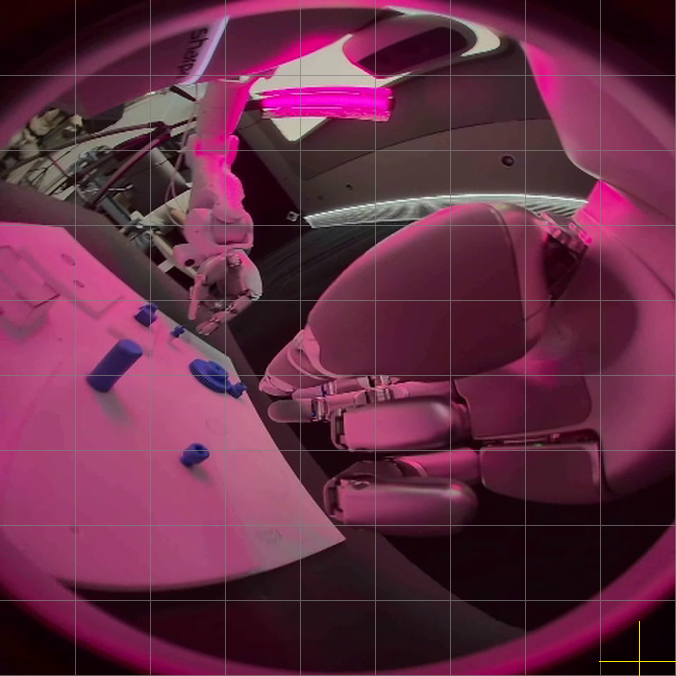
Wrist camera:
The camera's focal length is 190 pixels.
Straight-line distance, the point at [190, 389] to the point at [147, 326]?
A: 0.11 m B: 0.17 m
A: 0.11 m

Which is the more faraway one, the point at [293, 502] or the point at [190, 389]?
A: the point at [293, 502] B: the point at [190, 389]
B: the point at [190, 389]

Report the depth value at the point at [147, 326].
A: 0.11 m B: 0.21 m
B: 0.21 m

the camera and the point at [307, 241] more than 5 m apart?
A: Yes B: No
B: No

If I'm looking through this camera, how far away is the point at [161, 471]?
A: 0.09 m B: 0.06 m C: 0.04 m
A: 0.09 m

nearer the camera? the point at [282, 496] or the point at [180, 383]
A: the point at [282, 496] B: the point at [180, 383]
A: the point at [282, 496]

